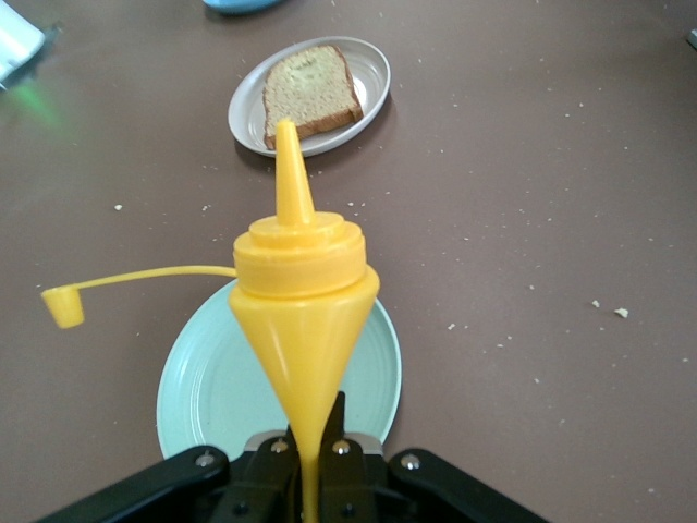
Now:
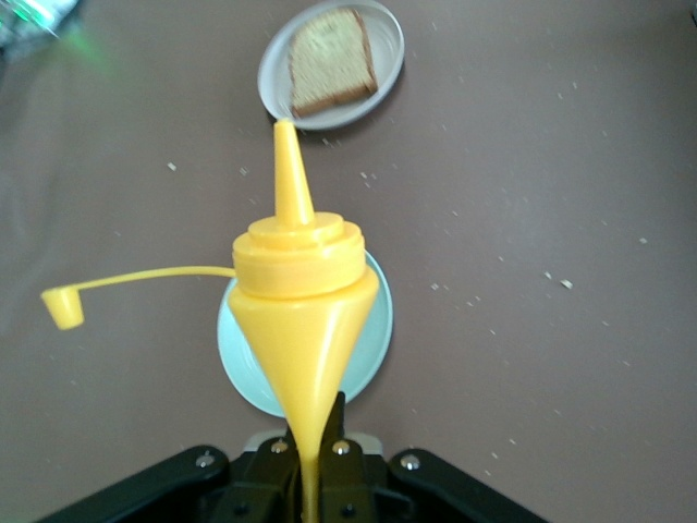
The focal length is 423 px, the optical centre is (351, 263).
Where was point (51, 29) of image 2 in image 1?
[1, 82]
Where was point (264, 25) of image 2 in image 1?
[235, 68]
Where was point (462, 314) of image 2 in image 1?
[492, 359]
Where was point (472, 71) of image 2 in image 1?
[465, 97]
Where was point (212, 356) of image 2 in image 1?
[148, 439]
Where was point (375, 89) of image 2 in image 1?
[360, 116]
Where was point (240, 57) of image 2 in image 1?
[208, 97]
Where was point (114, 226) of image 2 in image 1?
[36, 276]
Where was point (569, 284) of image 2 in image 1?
[625, 313]
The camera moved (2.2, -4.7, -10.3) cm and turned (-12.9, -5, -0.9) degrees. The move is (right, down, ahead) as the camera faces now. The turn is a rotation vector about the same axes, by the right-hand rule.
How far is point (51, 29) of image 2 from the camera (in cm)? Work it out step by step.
In image 1: (1, 82)
Lens distortion: small
With the camera's turn undone = (1, 82) rotated by (12.9, 5, 0.9) degrees = (23, -32)
Disparity in y = -32 - 29 = -61 px
Pixels from centre = -32 - 263 = -295 px
Depth = (focal length · move down - pixels from centre · move ahead) / disparity = (423 · (-4.7) - (-295) · (-10.3)) / (-61) = (-1988.1 - 3038.5) / (-61) = -5026.6 / (-61) = 82.4 cm
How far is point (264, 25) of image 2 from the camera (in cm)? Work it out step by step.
In image 1: (235, 68)
Lens distortion: small
With the camera's turn undone = (235, 68) rotated by (12.9, 5, 0.9) degrees = (264, -59)
Disparity in y = -59 - 25 = -84 px
Pixels from centre = -59 - 263 = -322 px
Depth = (focal length · move down - pixels from centre · move ahead) / disparity = (423 · (-4.7) - (-322) · (-10.3)) / (-84) = (-1988.1 - 3316.6) / (-84) = -5304.7 / (-84) = 63.2 cm
